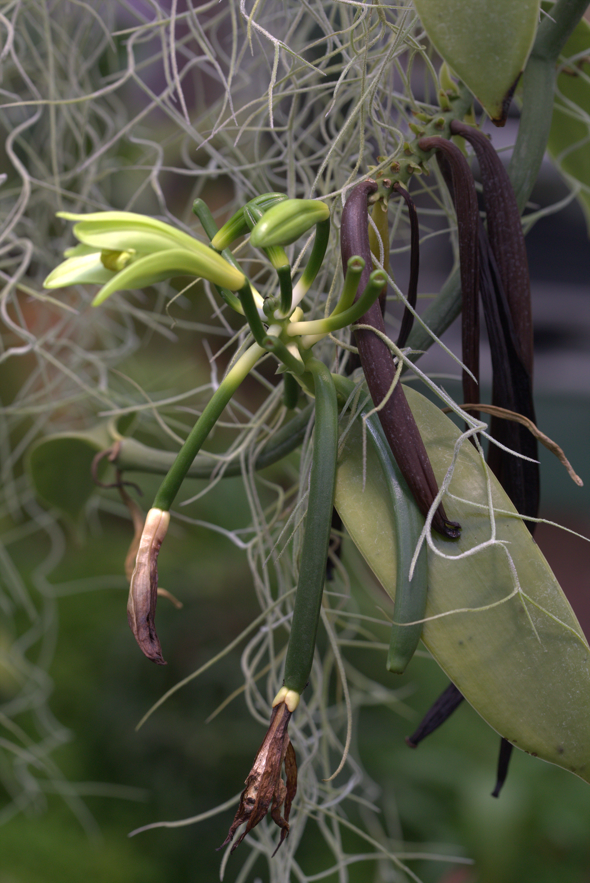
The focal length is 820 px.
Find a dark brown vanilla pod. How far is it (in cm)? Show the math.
Location: (385, 372)
Opposite edges: (351, 192), (441, 533)
Size in pixels = √((441 − 351)² + (533 − 192)²) = 353 px
Actual size ≈ 11.3 cm
Distance from the camera = focal length × actual size ÷ size in pixels = 820 × 11.3 ÷ 353 = 26.2 cm
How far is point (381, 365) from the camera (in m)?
0.26
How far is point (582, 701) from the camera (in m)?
0.25
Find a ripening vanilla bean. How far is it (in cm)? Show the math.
Location: (514, 325)
Opposite edges: (479, 131), (532, 530)
Size in pixels = √((532 − 479)² + (530 − 131)²) = 403 px
Actual size ≈ 14.6 cm
Distance from the camera = focal length × actual size ÷ size in pixels = 820 × 14.6 ÷ 403 = 29.7 cm
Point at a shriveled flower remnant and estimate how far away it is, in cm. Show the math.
Location: (269, 775)
Opposite edges: (234, 851), (292, 690)
Size in pixels = √((292 − 234)² + (851 − 690)²) = 171 px
Actual size ≈ 5.0 cm
Distance from the camera = focal length × actual size ÷ size in pixels = 820 × 5.0 ÷ 171 = 24.0 cm
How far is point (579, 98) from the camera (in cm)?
37.1
